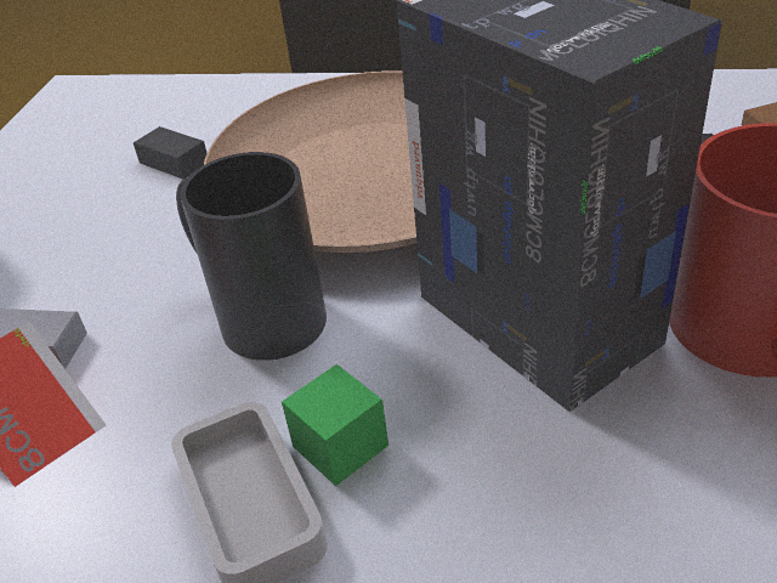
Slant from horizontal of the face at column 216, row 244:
90 deg
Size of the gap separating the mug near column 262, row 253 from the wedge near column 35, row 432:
0.08 m
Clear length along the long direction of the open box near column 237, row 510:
0.09 m
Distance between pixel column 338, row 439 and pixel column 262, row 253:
0.11 m
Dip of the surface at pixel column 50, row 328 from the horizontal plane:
0 deg
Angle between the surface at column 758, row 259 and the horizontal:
90 deg
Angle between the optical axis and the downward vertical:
50 deg
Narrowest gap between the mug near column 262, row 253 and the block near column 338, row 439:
0.06 m
